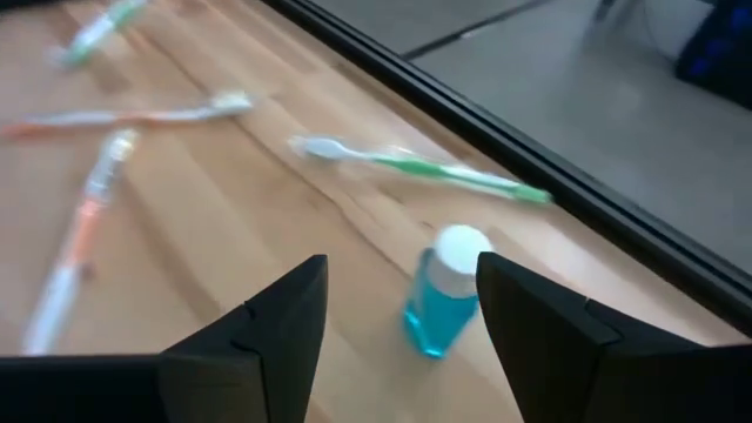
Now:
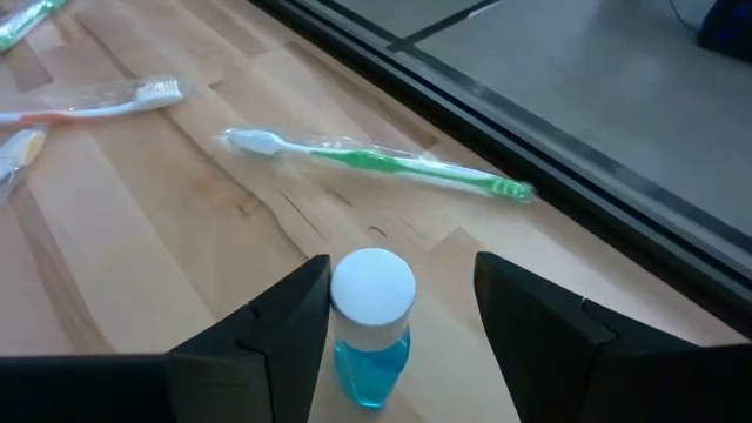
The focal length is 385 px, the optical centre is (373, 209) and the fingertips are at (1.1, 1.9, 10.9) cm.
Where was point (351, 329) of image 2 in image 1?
[444, 274]
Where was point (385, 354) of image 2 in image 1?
[462, 303]
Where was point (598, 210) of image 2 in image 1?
[603, 214]
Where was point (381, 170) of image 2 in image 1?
[429, 176]
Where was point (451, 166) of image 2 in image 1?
[484, 174]
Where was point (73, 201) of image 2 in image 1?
[170, 192]
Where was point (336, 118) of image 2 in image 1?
[384, 130]
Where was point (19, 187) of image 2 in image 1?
[122, 179]
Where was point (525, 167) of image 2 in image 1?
[544, 177]
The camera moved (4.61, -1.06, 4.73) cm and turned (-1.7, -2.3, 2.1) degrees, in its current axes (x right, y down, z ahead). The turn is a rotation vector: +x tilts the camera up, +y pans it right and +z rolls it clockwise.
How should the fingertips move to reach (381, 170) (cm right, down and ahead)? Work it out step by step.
Match in image 1: (429, 176)
Lens distortion: small
With the camera's turn undone = (429, 176) rotated by (1.7, 2.3, -2.1) degrees = (444, 162)
Disparity in x = 444 - 381 = 63 px
Pixels from centre = 444 - 373 = 71 px
Depth = (focal length · move right - pixels from centre · move ahead) / disparity = (385 · 4.61 - 71 · 4.73) / 63 = (1774.85 - 335.83) / 63 = 1439.02 / 63 = 22.8 cm
Right of the camera = (x - centre x) · depth / focal length = (381 - 373) · 22.8 / 385 = 0.5 cm
Down from the camera = (y - centre y) · depth / focal length = (170 - 209) · 22.8 / 385 = -2.3 cm
Offset = (right, down, depth) - fingertips = (0.5, -2.3, 22.8) - (1.1, 1.9, 10.9) = (-0.6, -4.2, 11.9) cm
Is that point where the fingertips would close? no
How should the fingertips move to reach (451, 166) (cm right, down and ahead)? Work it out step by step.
Match in image 1: (484, 174)
Lens distortion: small
With the camera's turn undone = (484, 174) rotated by (1.7, 2.3, -2.1) degrees = (500, 158)
Disparity in x = 500 - 451 = 49 px
Pixels from centre = 500 - 373 = 127 px
Depth = (focal length · move right - pixels from centre · move ahead) / disparity = (385 · 4.61 - 127 · 4.73) / 49 = (1774.85 - 600.71) / 49 = 1174.14 / 49 = 24.0 cm
Right of the camera = (x - centre x) · depth / focal length = (451 - 373) · 24.0 / 385 = 4.9 cm
Down from the camera = (y - centre y) · depth / focal length = (166 - 209) · 24.0 / 385 = -2.7 cm
Offset = (right, down, depth) - fingertips = (4.9, -2.7, 24.0) - (1.1, 1.9, 10.9) = (3.8, -4.6, 13.1) cm
Is that point where the fingertips would close? no
